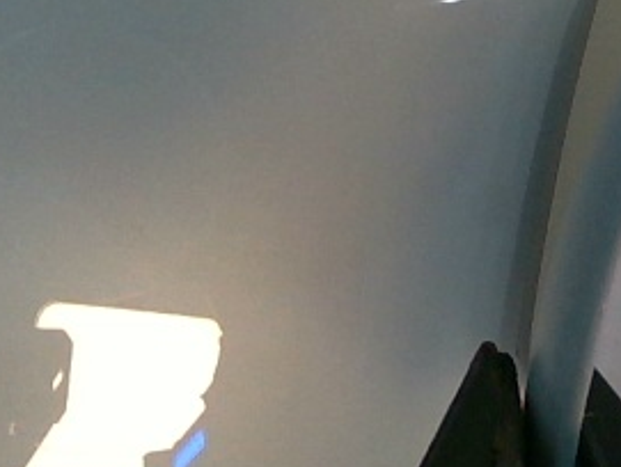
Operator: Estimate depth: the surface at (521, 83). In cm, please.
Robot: 42.4 cm
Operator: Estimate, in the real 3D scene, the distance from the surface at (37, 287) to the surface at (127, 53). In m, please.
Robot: 0.091 m
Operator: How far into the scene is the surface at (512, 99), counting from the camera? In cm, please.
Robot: 42.3 cm
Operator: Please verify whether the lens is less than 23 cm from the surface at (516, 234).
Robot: no
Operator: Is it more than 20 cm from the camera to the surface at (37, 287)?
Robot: yes
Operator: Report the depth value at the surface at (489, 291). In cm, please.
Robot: 42.9 cm
